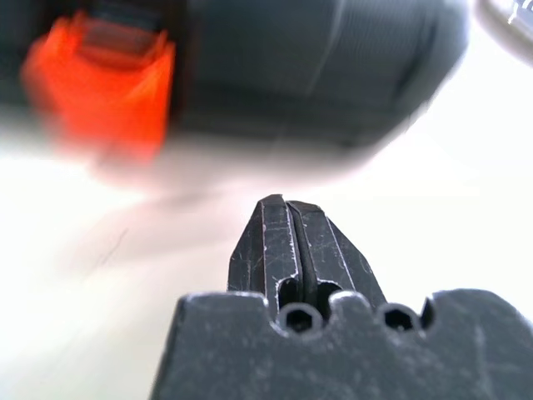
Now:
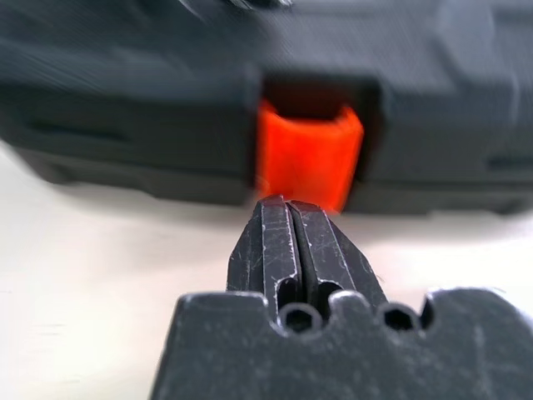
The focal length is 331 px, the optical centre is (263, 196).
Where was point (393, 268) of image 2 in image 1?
[225, 194]
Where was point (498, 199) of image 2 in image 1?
[333, 130]
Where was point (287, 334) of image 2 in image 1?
on the gripper
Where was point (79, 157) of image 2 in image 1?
out of view
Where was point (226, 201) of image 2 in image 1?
[25, 102]
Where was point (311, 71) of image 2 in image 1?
out of view
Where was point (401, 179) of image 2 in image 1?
[227, 89]
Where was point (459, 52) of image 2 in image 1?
out of view
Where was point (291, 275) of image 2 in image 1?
on the gripper
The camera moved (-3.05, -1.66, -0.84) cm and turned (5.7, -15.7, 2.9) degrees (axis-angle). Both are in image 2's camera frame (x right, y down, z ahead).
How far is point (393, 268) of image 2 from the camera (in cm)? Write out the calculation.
Match in image 1: (225, 194)
Lens distortion: small
With the camera's turn undone = (225, 194) rotated by (-5.7, 15.7, -2.9) degrees = (317, 227)
Disparity in x = 317 - 393 = -76 px
Pixels from centre = 317 - 263 = 54 px
Depth = (focal length × move right - pixels from centre × move ahead) / disparity = (331 × (-3.05) - 54 × (-0.84)) / (-76) = (-1009.55 - (-45.36)) / (-76) = -964.19 / (-76) = 12.7 cm
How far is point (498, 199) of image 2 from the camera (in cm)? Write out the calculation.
Match in image 1: (333, 130)
Lens distortion: small
With the camera's turn undone = (333, 130) rotated by (-5.7, 15.7, -2.9) degrees = (431, 153)
Disparity in x = 431 - 498 = -67 px
Pixels from centre = 431 - 263 = 168 px
Depth = (focal length × move right - pixels from centre × move ahead) / disparity = (331 × (-3.05) - 168 × (-0.84)) / (-67) = (-1009.55 - (-141.12)) / (-67) = -868.43 / (-67) = 13.0 cm
